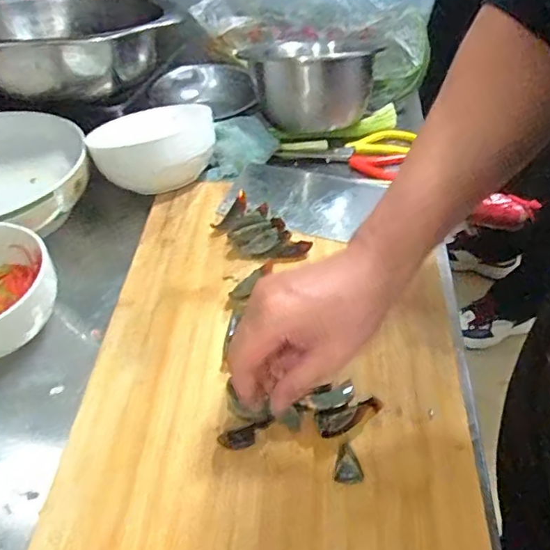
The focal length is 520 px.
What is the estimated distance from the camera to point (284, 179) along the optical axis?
0.649 meters

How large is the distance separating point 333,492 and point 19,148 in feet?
1.957

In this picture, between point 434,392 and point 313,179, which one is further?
point 313,179

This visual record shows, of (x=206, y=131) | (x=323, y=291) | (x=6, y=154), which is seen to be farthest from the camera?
(x=6, y=154)

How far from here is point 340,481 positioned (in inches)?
14.44

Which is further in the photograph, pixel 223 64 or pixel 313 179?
pixel 223 64

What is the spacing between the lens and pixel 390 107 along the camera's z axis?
2.411ft

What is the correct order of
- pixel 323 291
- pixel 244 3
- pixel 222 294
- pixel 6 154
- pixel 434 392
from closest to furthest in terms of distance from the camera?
pixel 323 291, pixel 434 392, pixel 222 294, pixel 6 154, pixel 244 3

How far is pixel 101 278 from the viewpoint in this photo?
650 millimetres

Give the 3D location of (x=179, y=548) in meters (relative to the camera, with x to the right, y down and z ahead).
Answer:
(-0.065, 0.186, 0.348)

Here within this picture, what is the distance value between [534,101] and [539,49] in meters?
0.033

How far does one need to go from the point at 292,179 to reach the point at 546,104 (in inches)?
13.53

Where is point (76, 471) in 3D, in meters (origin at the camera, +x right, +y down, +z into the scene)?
(-0.149, 0.149, 0.397)

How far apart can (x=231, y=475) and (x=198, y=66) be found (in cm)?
65.2

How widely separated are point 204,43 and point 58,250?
15.42 inches

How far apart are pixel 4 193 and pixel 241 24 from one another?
41.8 cm

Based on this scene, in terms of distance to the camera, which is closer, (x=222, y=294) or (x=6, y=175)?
(x=222, y=294)

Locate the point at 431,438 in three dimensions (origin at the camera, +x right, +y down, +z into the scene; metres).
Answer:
(0.124, 0.130, 0.397)

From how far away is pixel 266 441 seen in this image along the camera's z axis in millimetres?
394

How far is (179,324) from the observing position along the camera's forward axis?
0.491 metres

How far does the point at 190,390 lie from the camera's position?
442 millimetres

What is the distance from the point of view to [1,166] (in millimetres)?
709

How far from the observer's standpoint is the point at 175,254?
1.838 ft
